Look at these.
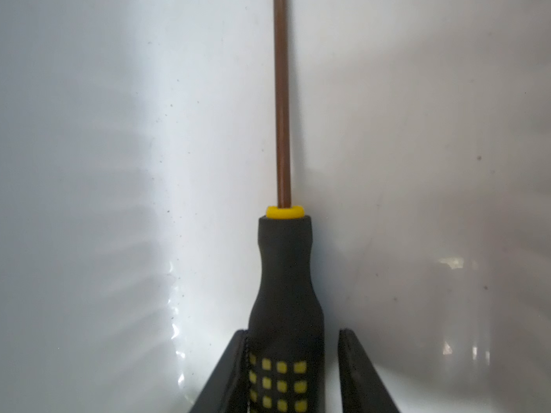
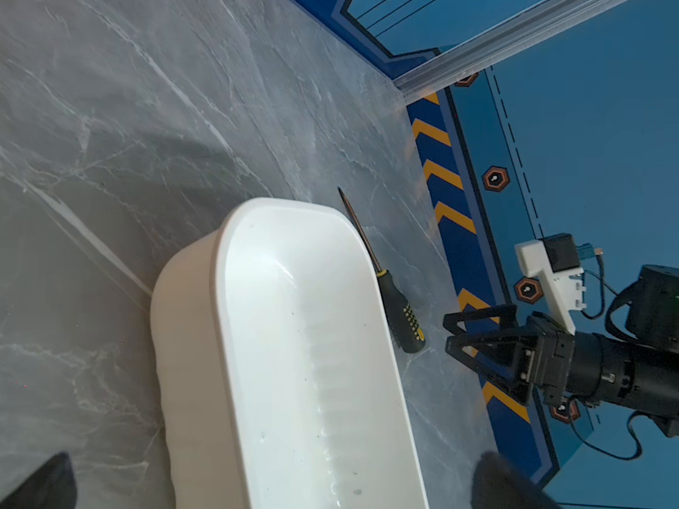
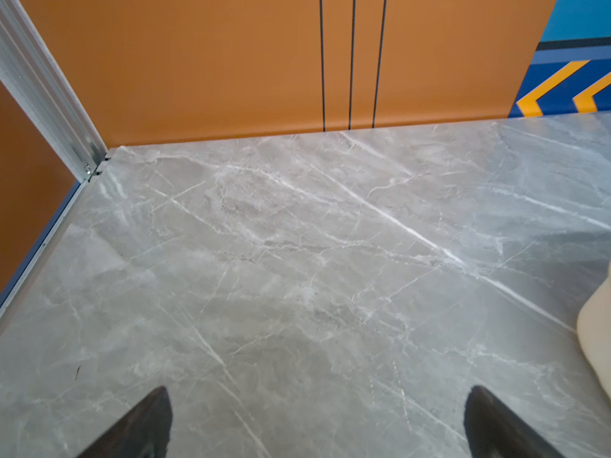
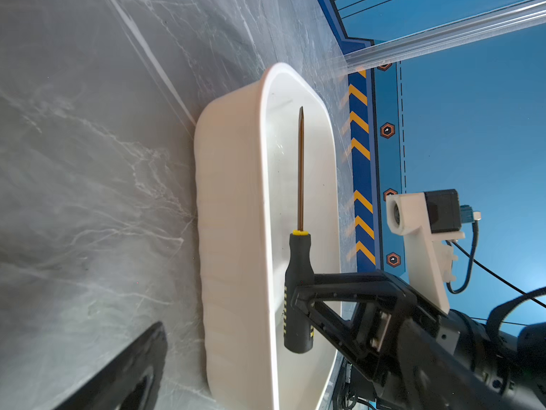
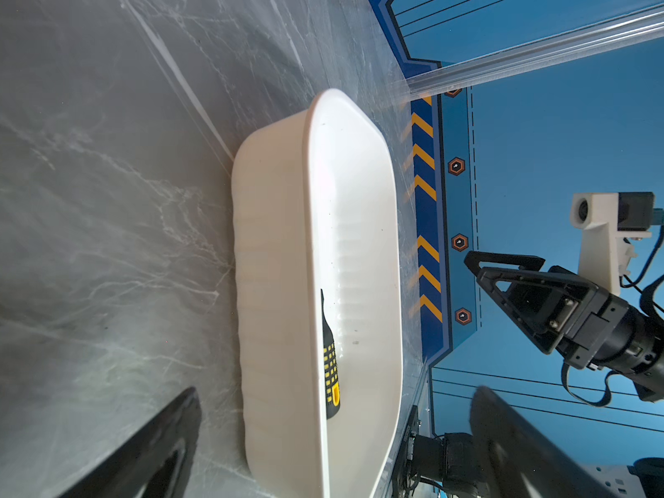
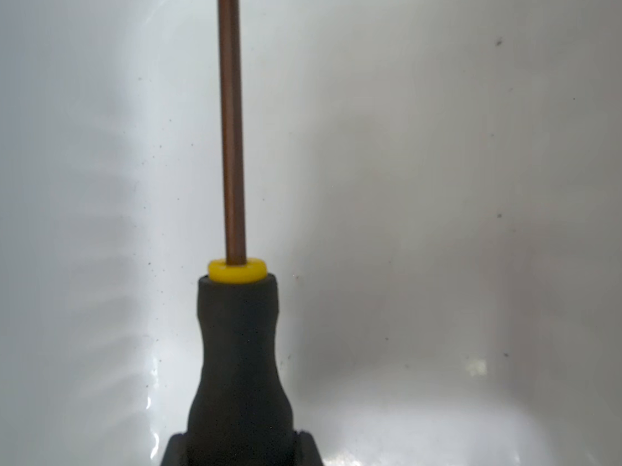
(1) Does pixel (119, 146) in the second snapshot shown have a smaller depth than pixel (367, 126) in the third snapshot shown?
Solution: yes
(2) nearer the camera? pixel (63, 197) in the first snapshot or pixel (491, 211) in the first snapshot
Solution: pixel (491, 211) in the first snapshot
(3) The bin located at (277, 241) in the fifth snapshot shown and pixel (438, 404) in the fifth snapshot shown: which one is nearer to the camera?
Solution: bin located at (277, 241) in the fifth snapshot shown
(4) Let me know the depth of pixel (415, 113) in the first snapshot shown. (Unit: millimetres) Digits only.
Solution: 81
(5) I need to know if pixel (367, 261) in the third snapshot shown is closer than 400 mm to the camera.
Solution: yes
